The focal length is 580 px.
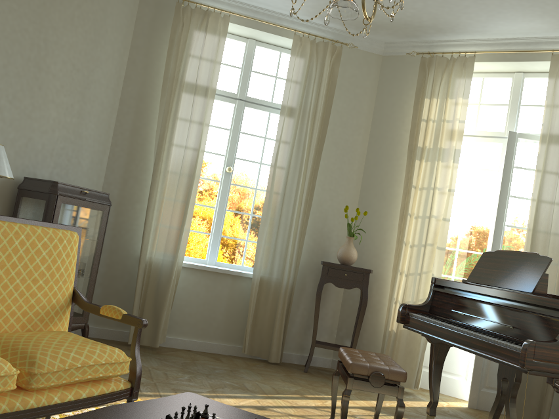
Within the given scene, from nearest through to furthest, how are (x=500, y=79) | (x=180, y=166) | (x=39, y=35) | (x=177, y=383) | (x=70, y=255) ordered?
1. (x=70, y=255)
2. (x=177, y=383)
3. (x=39, y=35)
4. (x=180, y=166)
5. (x=500, y=79)

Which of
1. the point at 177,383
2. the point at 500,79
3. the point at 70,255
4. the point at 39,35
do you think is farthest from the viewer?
the point at 500,79

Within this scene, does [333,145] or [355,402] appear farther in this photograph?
[333,145]

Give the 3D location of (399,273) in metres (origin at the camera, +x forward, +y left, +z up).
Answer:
(5.91, -1.21, -0.65)

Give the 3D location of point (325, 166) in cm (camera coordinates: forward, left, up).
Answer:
(632, -50, 47)

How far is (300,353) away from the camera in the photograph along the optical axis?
6.20 metres

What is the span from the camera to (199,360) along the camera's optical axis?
5.45 meters

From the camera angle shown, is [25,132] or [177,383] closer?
[177,383]

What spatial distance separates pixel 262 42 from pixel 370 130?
1550mm

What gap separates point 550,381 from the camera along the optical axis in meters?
3.30

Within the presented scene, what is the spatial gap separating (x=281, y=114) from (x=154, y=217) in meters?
1.67

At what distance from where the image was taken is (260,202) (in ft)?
21.1

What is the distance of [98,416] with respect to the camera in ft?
6.45

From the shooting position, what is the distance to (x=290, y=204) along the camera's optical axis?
6003 millimetres

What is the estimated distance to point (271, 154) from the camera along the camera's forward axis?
6486mm

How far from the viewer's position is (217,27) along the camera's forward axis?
5827 mm

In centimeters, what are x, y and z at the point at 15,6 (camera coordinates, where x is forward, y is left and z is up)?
(466, 214, 164)

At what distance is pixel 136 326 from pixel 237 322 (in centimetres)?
321

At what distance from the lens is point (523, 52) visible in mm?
5801

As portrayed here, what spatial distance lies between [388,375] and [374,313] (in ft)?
8.46

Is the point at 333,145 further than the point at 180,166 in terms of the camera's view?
Yes

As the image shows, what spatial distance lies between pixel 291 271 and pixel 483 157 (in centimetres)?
234

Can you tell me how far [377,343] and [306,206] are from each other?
1.60 m
